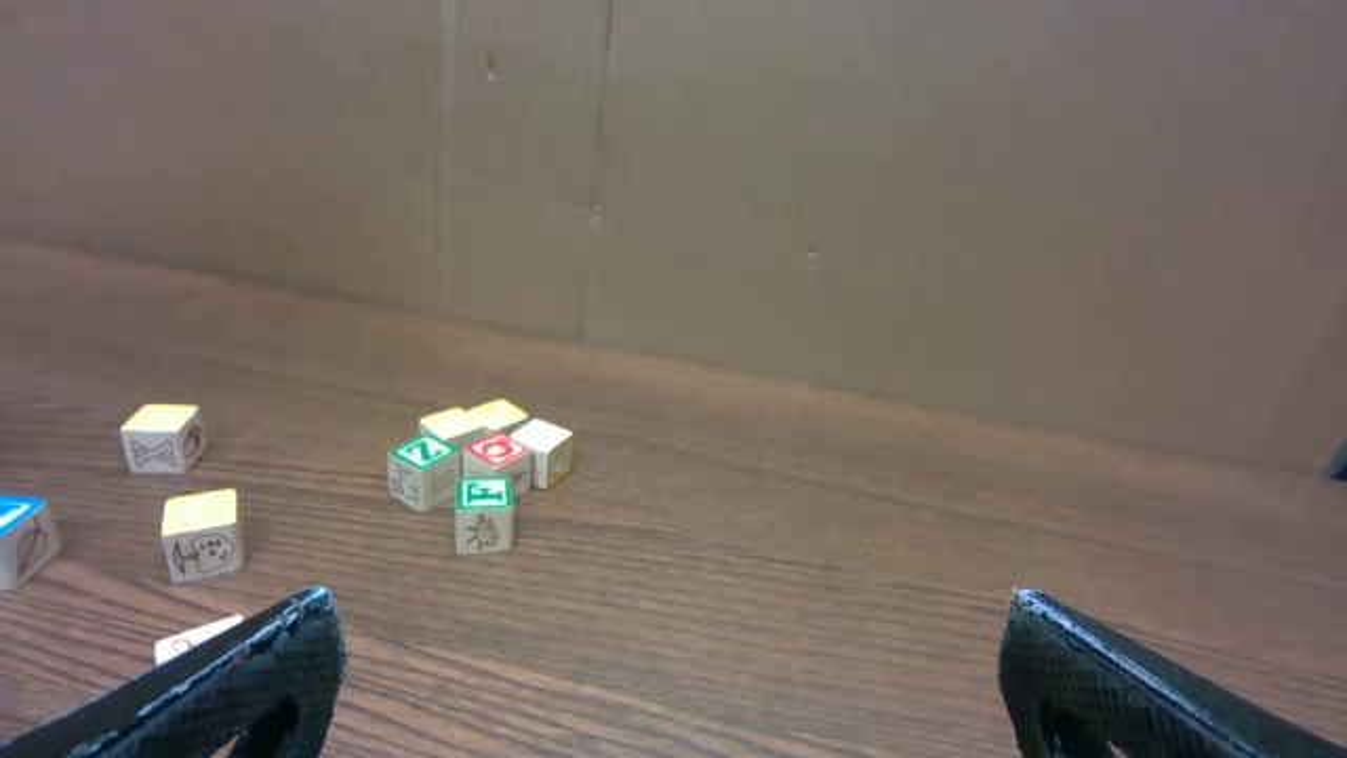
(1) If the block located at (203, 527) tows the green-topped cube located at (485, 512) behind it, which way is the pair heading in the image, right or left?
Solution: left
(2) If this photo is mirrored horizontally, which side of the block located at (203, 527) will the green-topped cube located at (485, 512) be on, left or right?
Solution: left
